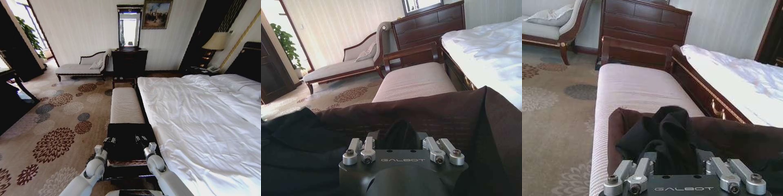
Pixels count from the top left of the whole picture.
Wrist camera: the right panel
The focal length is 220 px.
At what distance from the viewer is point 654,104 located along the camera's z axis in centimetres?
95.4

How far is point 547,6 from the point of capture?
2851 millimetres

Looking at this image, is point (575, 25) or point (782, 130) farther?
point (575, 25)

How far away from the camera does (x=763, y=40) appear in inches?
143.75

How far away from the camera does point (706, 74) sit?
1.074 meters

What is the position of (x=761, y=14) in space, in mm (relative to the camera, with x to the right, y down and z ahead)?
(1840, -1416, 3576)

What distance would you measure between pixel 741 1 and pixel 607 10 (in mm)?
2167

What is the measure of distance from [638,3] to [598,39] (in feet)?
2.874

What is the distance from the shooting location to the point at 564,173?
3.630 feet

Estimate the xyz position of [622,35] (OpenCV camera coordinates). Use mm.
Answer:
(-383, -813, 2880)

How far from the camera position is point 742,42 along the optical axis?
3.724m

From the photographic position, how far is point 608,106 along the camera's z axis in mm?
872

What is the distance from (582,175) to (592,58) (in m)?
2.254

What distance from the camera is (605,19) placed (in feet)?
9.068

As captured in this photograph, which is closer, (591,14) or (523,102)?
(523,102)

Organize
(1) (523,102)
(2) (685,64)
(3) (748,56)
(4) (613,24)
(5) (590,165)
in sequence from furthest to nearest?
(3) (748,56)
(4) (613,24)
(1) (523,102)
(2) (685,64)
(5) (590,165)

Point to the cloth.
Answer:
[668, 131]

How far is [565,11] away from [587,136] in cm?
169.9
